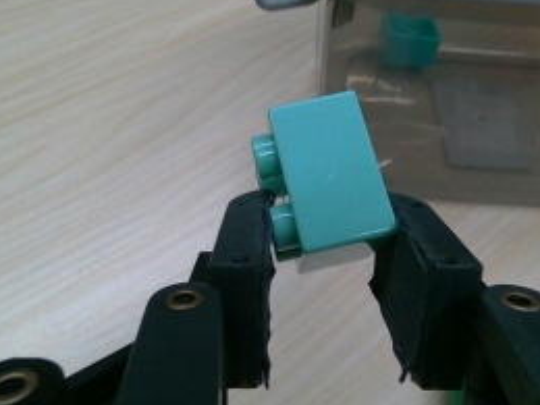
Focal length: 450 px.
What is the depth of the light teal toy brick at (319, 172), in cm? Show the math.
Real size ≈ 3.2 cm
Edge pixels: (300, 102), (339, 246)
Apparent size = √((339 - 300)² + (246 - 102)²) = 149 px
Depth = focal length · real size / apparent size = 450 · 3.2 / 149 = 9.7 cm
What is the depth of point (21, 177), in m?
0.24
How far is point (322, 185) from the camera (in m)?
0.09
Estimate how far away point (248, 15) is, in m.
0.32
